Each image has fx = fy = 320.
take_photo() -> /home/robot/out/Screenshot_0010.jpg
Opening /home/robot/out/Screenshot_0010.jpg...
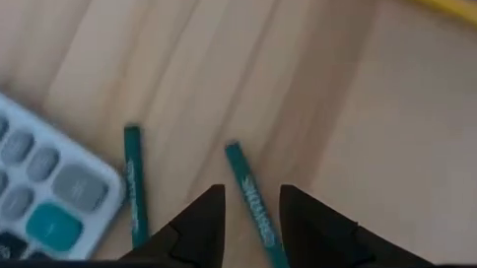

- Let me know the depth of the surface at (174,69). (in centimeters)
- approx. 16.5 centimeters
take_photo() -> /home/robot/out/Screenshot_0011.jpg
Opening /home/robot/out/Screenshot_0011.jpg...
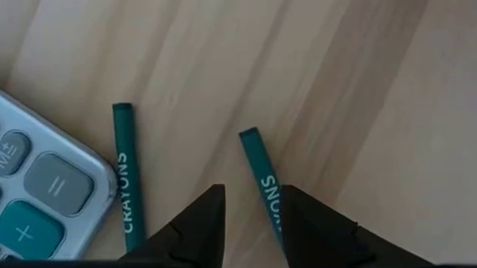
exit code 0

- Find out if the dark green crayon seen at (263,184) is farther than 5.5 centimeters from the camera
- yes
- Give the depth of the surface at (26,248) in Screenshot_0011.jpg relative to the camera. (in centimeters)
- approx. 11.5 centimeters
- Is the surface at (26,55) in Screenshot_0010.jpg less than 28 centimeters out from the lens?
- yes
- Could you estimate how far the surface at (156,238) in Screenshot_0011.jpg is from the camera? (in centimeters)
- approx. 6.6 centimeters
